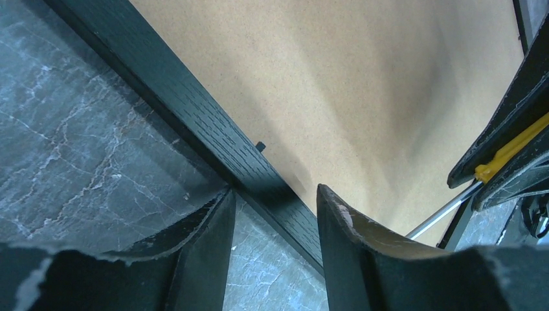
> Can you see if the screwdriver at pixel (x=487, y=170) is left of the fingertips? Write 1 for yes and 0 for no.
0
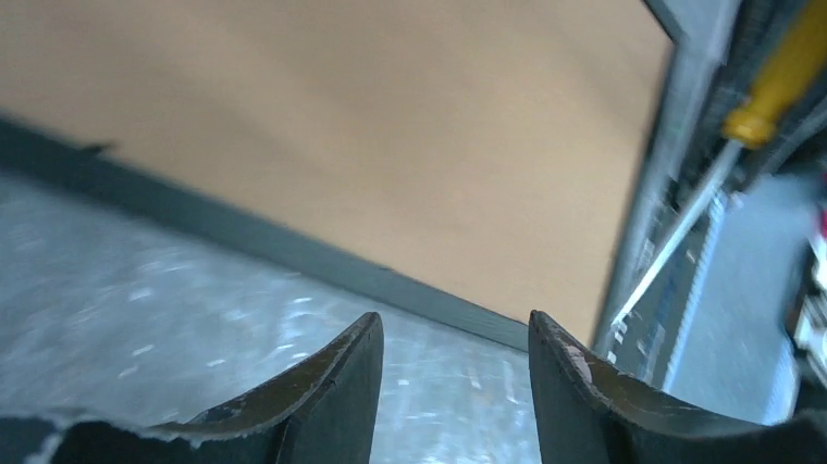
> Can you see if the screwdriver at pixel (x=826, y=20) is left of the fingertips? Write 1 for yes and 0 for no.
0
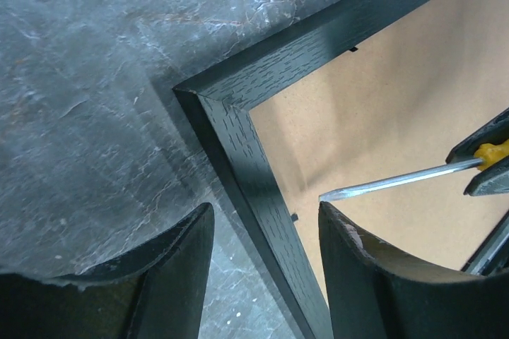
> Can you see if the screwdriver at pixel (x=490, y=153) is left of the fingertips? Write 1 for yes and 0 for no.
0
